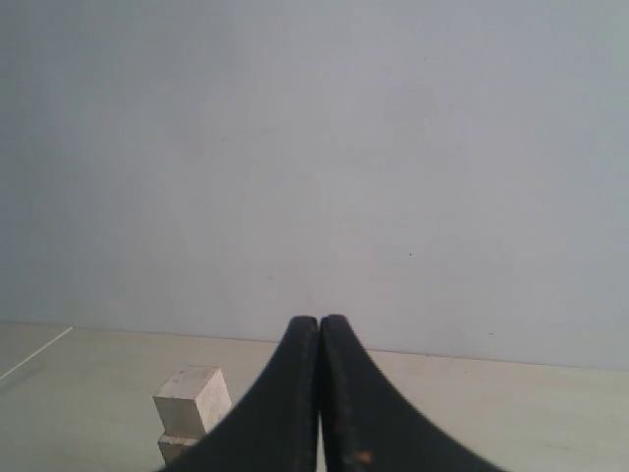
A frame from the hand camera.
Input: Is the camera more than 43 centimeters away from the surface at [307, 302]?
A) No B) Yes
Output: B) Yes
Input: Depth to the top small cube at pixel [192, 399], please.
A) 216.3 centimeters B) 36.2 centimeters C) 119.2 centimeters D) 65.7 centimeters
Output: B) 36.2 centimeters
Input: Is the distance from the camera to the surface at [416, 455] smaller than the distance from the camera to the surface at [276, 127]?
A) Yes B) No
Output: A) Yes
